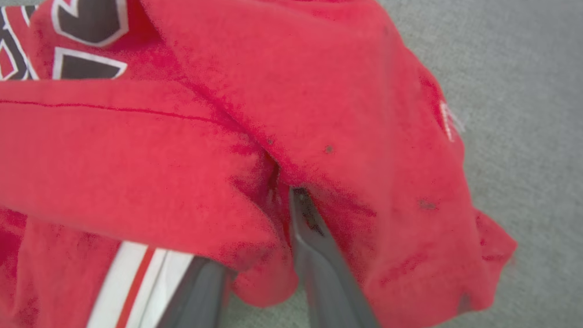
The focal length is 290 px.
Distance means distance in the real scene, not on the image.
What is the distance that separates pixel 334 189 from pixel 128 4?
8.9cm

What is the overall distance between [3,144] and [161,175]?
6.3 centimetres

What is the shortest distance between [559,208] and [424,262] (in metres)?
0.087

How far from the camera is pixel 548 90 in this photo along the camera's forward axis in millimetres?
168

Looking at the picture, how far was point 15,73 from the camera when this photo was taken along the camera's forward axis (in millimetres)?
132

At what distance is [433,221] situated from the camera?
0.372 feet

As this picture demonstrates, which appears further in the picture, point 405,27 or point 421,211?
point 405,27

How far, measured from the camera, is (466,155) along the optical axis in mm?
148

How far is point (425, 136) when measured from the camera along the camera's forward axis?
0.118 metres

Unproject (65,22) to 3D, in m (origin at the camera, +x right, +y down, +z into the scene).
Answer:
(-0.082, -0.052, 0.094)

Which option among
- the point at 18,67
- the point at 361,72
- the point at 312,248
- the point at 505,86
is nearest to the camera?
the point at 312,248

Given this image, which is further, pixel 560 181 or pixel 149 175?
pixel 560 181

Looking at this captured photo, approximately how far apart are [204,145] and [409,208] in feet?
0.262

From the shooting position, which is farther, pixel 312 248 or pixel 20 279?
pixel 20 279

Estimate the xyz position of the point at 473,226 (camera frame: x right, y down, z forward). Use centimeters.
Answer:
(7.1, 2.5, 11.5)

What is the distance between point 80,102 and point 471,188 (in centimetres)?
17.1

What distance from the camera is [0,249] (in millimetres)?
109

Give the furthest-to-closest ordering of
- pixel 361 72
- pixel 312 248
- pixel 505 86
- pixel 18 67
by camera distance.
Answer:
pixel 505 86 → pixel 18 67 → pixel 361 72 → pixel 312 248

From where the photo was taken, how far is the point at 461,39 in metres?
0.175

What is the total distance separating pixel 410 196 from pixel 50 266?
0.141 m

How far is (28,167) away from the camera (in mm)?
85

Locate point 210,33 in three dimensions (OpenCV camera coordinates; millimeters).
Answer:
(-24, -39, 85)

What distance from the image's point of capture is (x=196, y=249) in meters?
0.075
